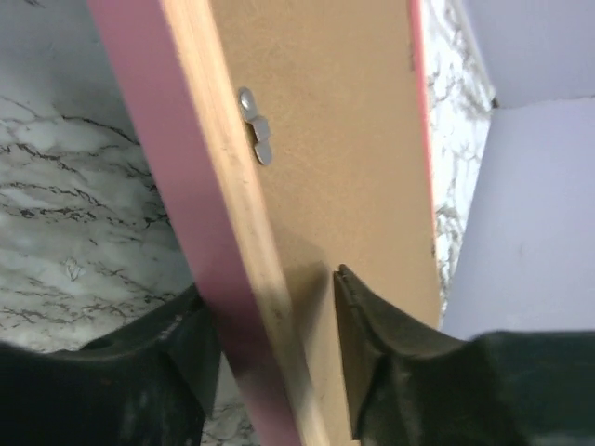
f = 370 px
Q1. Depth check: which is nearer the camera, the spot at [381, 204] or the spot at [327, 321]?
A1. In this photo, of the spot at [381, 204] and the spot at [327, 321], the one closer to the camera is the spot at [327, 321].

Q2. If you stretched a string from the spot at [328, 189] straight to the spot at [184, 267], how long would it be?
A2. The direct distance between the spot at [328, 189] and the spot at [184, 267] works out to 11.2 cm.

Q3. Tell me the distance between the camera and the spot at [246, 190].
A3. Relative to the camera, the spot at [246, 190] sits at a depth of 8.8 cm.

